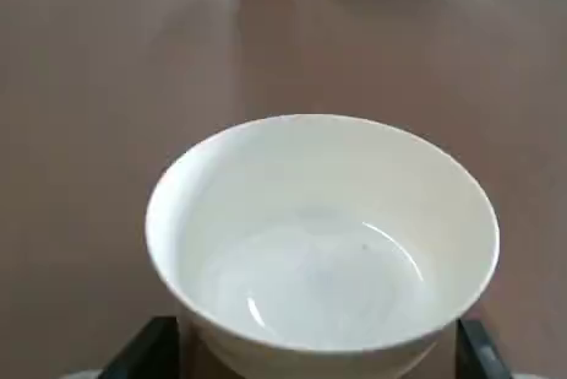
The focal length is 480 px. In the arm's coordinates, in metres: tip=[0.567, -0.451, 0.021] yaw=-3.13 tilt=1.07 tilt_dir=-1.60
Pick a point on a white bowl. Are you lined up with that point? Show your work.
White bowl: pixel (321, 249)
Going straight down, the gripper lands at: (318, 345)
Gap right in the image ≈ -0.002 m
Gap up in the image ≈ 0.040 m
Image right, in the arm's axes = (cos(yaw), sin(yaw)) = (cos(-3.13), sin(-3.13)) = (-1.000, -0.012)
Image up, in the arm's axes = (-sin(yaw), cos(yaw)) = (0.012, -1.000)
Move = gap right × image right + gap up × image up = -0.002 × (-1.000, -0.012) + 0.040 × (0.012, -1.000) = (0.002, -0.040) m
Target = tip + move = (0.567, -0.451) + (0.002, -0.040) = (0.569, -0.491) m
Distance to move = √(0.002² + (-0.040)²) = 0.040 m
Lined up (within 0.02 m)? 0.040 ≥ 0.02, so no
